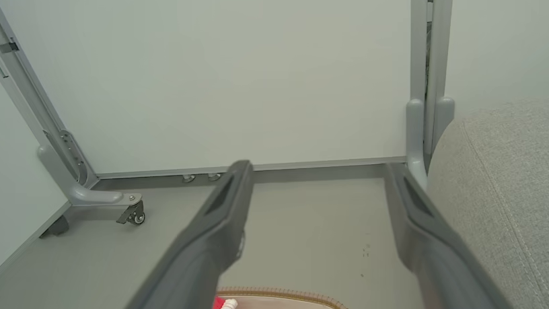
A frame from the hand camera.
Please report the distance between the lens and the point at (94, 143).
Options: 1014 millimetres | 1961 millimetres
1014 millimetres

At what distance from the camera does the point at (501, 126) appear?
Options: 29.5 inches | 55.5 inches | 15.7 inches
15.7 inches

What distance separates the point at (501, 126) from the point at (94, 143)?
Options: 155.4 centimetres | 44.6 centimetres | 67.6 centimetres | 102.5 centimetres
102.5 centimetres

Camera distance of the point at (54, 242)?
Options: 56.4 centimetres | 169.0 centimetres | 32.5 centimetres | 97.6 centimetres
97.6 centimetres

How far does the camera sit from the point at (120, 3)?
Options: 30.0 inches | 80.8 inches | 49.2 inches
30.0 inches

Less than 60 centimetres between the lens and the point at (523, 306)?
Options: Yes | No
Yes

